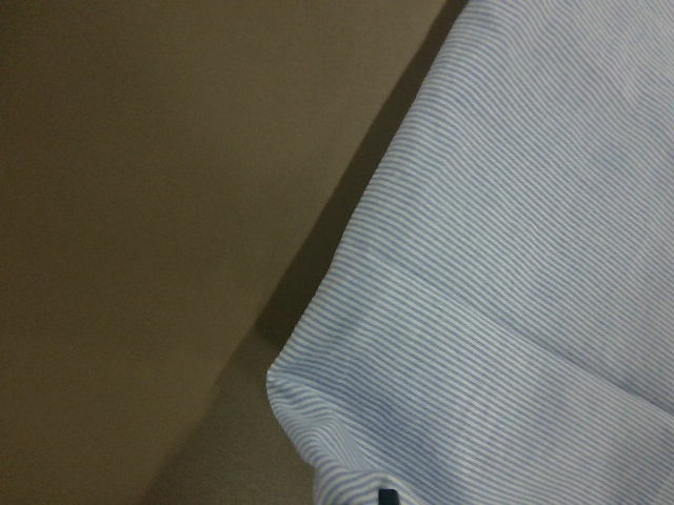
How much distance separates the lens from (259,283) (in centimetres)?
19.6

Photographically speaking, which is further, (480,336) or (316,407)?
(480,336)

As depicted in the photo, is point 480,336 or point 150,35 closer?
point 150,35

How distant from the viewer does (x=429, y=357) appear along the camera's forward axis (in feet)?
0.656

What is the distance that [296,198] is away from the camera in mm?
199

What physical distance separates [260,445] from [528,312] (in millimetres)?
129

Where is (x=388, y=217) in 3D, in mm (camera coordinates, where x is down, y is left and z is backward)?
(-15, -20, -196)

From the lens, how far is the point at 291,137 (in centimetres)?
19.7

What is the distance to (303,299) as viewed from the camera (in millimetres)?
202

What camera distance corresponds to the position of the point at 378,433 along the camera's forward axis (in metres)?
0.196

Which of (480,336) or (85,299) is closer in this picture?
(85,299)

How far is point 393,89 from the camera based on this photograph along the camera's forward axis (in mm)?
208

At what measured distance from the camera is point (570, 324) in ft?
0.746

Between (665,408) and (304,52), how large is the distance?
0.800 ft

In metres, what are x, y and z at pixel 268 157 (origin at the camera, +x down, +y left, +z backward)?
(-0.039, 0.028, -0.195)

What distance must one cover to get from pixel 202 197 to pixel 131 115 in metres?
0.039

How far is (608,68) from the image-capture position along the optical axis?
0.233 m

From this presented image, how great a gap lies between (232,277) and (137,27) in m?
0.099

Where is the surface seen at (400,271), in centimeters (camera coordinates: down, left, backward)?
(0.7, -2.5, -19.7)

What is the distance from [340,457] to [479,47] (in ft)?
0.572

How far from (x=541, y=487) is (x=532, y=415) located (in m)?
0.036
